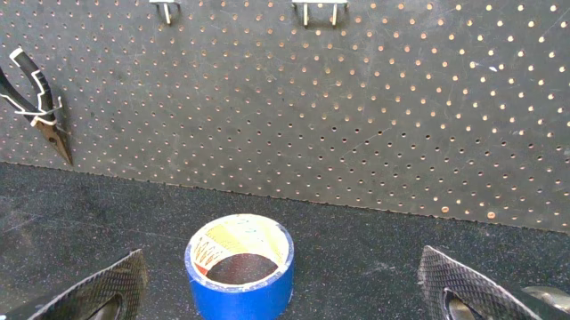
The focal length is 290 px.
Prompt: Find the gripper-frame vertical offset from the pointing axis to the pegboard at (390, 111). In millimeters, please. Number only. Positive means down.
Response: 28

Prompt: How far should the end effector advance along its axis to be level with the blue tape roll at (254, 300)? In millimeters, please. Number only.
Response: 73

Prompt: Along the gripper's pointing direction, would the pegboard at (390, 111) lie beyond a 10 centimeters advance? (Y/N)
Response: Y

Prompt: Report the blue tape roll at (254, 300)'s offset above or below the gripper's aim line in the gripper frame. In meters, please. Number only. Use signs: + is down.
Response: 0.126

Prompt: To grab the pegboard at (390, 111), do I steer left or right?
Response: right

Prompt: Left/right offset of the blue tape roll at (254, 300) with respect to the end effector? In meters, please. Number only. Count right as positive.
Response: -0.024

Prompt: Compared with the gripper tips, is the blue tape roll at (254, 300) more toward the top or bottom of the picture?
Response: bottom

